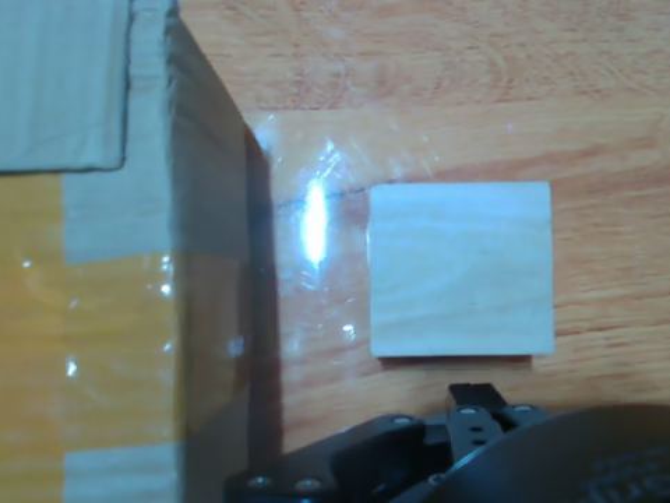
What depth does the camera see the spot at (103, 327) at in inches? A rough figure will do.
about 6 inches
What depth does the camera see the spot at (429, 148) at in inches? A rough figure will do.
about 11 inches
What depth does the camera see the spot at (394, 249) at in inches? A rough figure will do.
about 8 inches
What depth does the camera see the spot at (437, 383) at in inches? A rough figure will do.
about 10 inches
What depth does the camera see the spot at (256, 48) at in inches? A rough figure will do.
about 11 inches
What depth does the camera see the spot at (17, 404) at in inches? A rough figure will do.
about 6 inches
